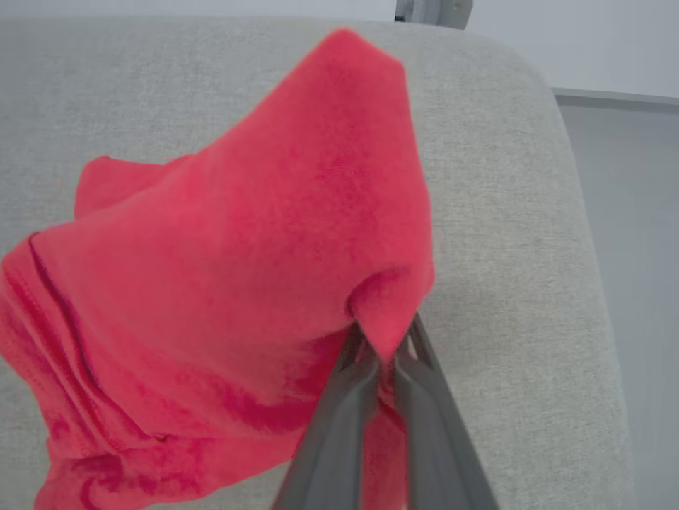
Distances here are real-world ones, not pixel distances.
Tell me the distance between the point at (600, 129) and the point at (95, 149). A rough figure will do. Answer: 32 inches.
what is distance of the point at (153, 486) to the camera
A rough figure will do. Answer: 7 inches.
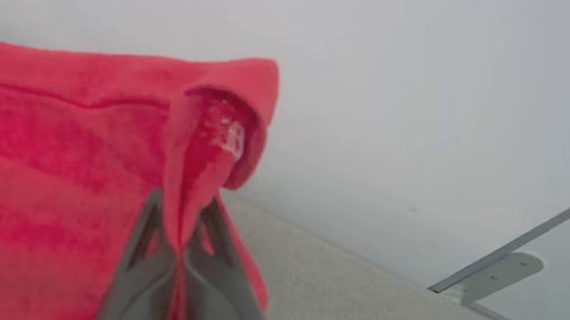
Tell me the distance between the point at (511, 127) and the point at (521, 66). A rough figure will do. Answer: 3 inches.
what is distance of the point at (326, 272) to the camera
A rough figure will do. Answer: 17 inches.
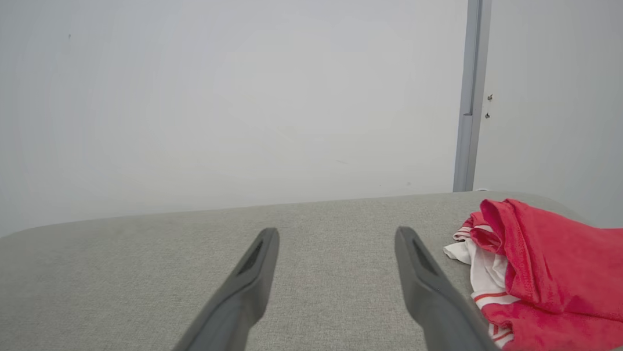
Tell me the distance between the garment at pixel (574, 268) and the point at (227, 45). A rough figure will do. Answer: 25 inches.
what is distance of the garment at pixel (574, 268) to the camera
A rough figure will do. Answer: 9 inches.
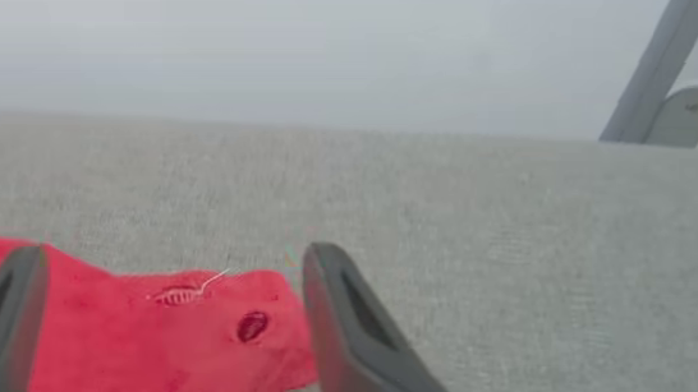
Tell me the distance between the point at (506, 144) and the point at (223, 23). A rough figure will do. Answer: 9 inches.
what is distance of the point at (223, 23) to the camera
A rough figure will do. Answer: 18 inches.
